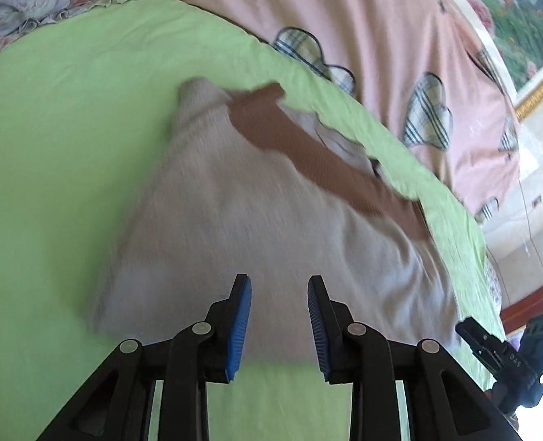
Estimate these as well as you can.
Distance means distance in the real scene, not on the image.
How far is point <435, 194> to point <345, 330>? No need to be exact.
approx. 26 inches
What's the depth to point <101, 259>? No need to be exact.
approx. 5 inches
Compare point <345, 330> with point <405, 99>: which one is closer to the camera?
point <345, 330>
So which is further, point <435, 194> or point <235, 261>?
point <435, 194>
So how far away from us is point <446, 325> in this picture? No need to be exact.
approx. 12 inches
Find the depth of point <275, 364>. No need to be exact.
approx. 6 inches
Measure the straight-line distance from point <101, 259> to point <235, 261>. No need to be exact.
approx. 3 inches
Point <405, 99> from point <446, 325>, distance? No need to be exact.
approx. 18 inches
